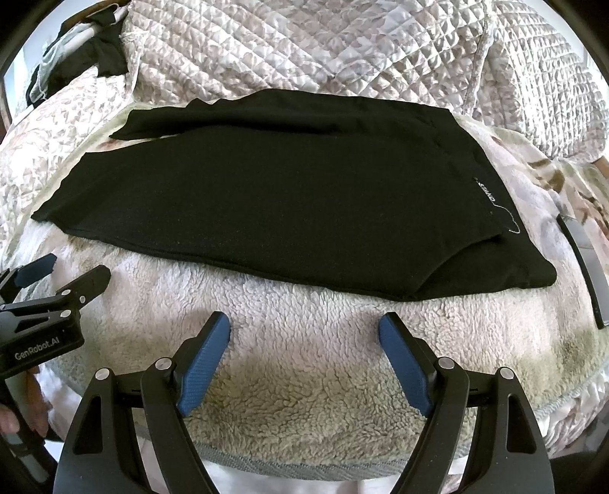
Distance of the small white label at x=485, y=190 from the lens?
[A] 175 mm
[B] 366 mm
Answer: A
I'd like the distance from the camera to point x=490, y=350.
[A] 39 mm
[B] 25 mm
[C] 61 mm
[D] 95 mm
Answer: D
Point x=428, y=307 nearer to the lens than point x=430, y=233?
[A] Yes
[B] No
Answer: A
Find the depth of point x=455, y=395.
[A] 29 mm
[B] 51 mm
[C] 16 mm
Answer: B
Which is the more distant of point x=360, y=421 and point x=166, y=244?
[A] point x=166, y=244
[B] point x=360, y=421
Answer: A
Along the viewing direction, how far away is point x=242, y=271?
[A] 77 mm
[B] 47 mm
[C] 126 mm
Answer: C
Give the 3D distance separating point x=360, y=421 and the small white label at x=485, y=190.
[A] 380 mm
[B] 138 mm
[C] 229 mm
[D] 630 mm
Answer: C
